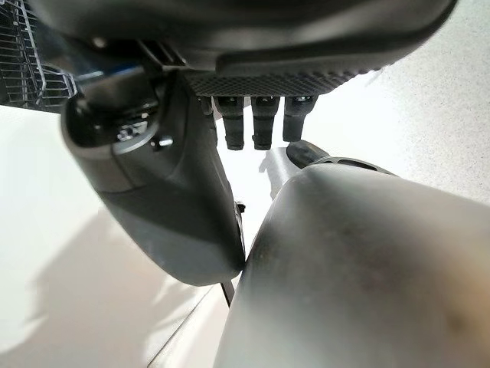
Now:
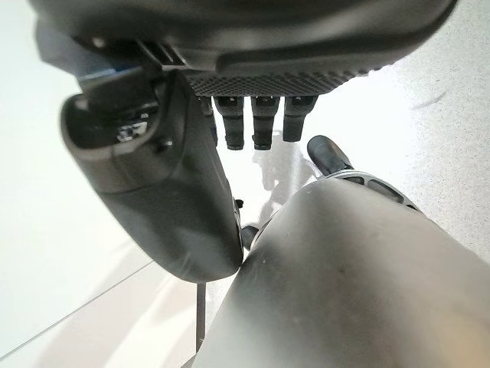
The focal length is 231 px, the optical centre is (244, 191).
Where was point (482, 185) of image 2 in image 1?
[443, 129]
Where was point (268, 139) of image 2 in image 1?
on the gripper
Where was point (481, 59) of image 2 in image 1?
hidden
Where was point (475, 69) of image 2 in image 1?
hidden
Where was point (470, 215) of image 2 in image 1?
[446, 159]
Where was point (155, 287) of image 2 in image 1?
[180, 347]
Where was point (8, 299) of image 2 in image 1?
out of view
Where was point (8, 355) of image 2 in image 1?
out of view
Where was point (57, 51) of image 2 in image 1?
on the gripper
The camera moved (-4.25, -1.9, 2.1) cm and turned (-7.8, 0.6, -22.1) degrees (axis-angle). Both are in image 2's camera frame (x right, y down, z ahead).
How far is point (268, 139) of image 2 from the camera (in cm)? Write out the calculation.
Same point in image 1: it moves with the camera, so can't triangulate
Depth by eye ≈ 17.9 cm
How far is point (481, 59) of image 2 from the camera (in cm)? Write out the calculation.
Same point in image 1: hidden, so can't triangulate
Depth by eye ≈ 52.3 cm
